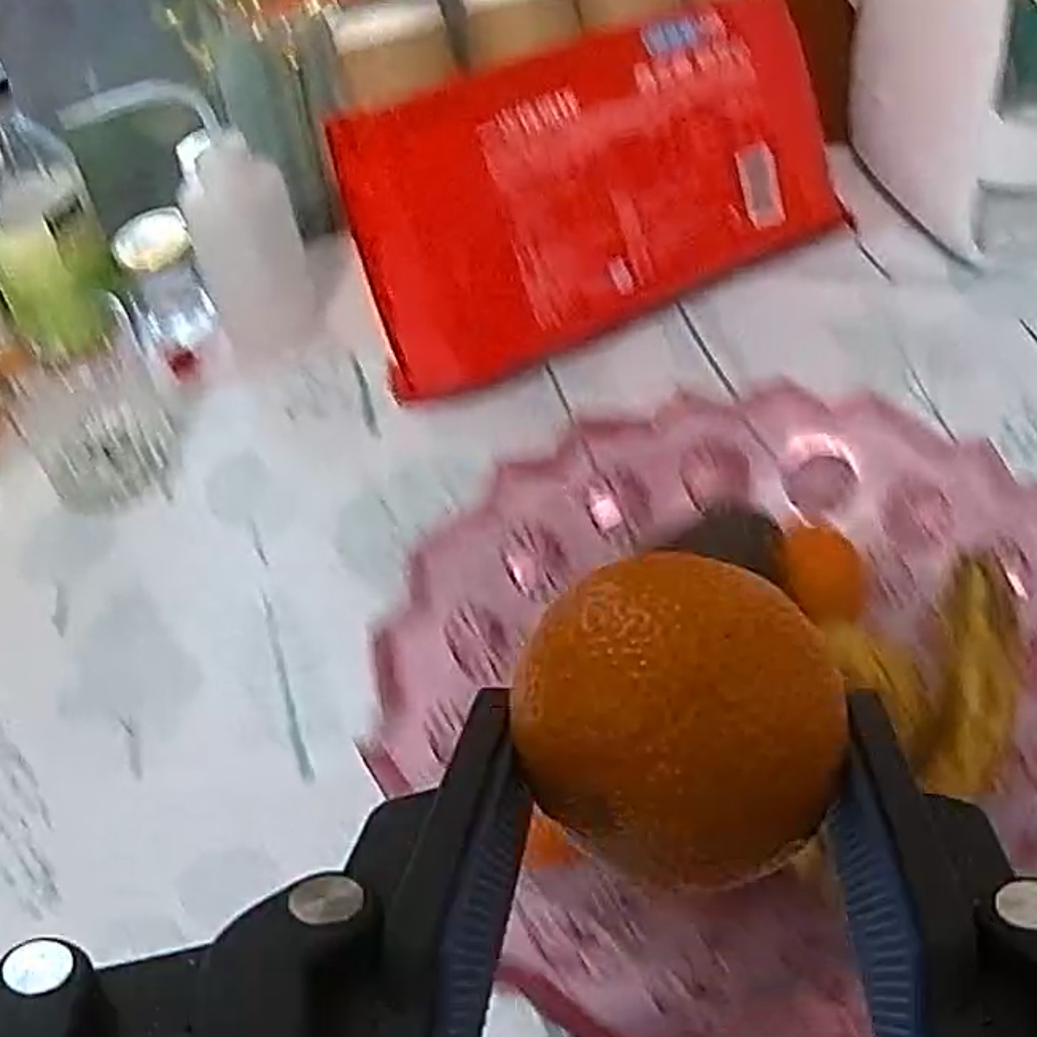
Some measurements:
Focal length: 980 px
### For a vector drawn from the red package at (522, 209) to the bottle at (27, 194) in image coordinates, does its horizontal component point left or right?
left

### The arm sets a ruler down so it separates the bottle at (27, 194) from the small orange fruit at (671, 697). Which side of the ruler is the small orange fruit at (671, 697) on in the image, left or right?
right

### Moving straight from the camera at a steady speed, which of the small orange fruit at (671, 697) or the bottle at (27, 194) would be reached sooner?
the small orange fruit

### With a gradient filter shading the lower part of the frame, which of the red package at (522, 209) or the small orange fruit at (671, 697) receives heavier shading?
the small orange fruit

